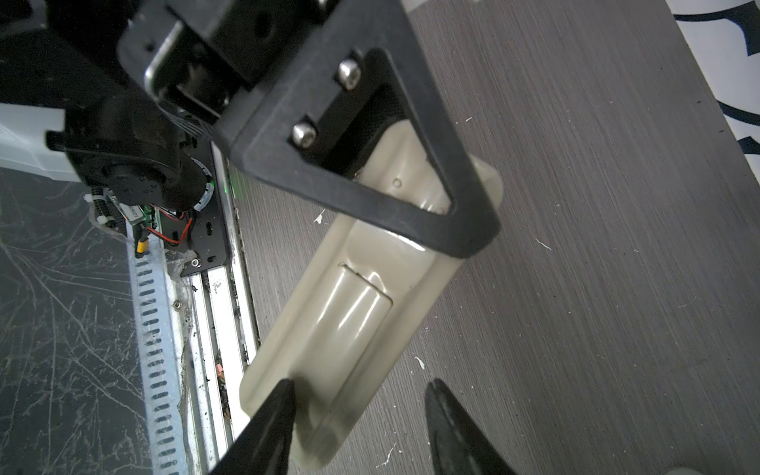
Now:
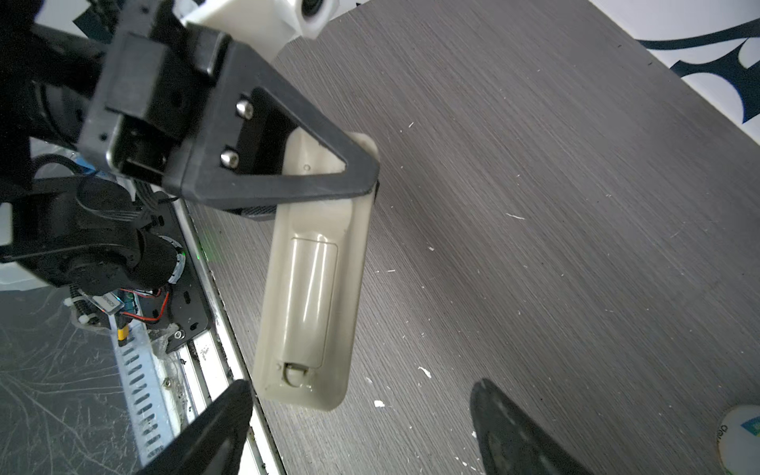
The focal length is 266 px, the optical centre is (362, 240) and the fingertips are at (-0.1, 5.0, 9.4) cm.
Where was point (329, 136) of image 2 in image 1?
[447, 157]
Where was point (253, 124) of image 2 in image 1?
[350, 99]
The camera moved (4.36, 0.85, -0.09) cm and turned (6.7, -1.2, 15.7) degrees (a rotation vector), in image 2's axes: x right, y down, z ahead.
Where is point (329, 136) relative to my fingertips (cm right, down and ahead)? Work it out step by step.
In image 1: (447, 157)
Lens distortion: small
With the camera's turn undone = (447, 157) rotated by (-6.7, 1.2, -15.7) degrees = (429, 169)
Shift in x = 429 - 329 = 100 px
Pixels from centre = 429 - 362 = 67 px
Depth = (focal length * move right - pixels from centre * move ahead) / shift = (266 * 4.36 - 67 * (-0.09)) / 100 = (1159.76 - (-6.03)) / 100 = 1165.79 / 100 = 11.7 cm
Right of the camera ≈ -1.4 cm
Down from the camera ≈ -4.3 cm
Offset = (right, down, depth) - fingertips = (-1.4, -4.3, 11.7) - (-0.1, 5.0, 9.4) = (-1.3, -9.3, 2.3) cm
Is that point where the fingertips would close? no
